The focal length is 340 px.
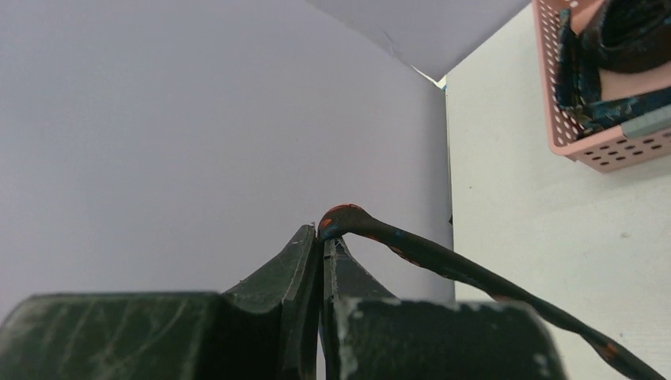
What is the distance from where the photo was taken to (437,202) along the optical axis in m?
0.629

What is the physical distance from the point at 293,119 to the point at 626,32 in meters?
0.423

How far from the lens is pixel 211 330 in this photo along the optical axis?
0.036 m

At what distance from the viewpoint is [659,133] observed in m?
0.312

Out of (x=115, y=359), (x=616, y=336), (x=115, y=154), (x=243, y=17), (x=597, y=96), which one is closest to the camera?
(x=115, y=359)

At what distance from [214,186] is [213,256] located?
8.9cm

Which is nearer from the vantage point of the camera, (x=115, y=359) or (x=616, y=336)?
(x=115, y=359)

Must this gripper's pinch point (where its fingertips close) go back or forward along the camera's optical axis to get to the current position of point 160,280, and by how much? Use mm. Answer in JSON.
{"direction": "forward", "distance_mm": 210}

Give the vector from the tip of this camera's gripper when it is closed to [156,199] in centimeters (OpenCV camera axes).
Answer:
(-19.7, -1.1, 23.9)

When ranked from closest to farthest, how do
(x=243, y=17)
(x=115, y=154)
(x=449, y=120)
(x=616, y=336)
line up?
(x=616, y=336) < (x=115, y=154) < (x=243, y=17) < (x=449, y=120)

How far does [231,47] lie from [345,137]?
22.4 cm

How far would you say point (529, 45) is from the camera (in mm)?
561

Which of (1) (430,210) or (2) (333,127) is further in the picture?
(1) (430,210)

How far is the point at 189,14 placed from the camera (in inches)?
19.88

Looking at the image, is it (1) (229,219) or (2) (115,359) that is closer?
(2) (115,359)

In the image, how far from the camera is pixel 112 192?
36.8 centimetres

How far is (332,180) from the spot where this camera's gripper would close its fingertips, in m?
0.379

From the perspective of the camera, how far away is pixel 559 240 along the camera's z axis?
404 mm

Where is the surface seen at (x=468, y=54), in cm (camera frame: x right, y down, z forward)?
(28.0, -29.1, 70.7)

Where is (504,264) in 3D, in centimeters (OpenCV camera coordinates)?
(23.0, 9.4, 45.8)

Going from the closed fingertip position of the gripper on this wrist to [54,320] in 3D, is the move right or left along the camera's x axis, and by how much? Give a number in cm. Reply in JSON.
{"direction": "left", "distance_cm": 2.1}

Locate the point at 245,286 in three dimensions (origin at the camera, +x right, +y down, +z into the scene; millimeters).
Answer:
(-21, 22, 82)

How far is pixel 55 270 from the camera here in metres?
0.318

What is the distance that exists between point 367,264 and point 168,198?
0.279m

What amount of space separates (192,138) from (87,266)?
0.611ft

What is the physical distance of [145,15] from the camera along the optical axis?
46.6 centimetres

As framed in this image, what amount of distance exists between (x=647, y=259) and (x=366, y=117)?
0.430 metres
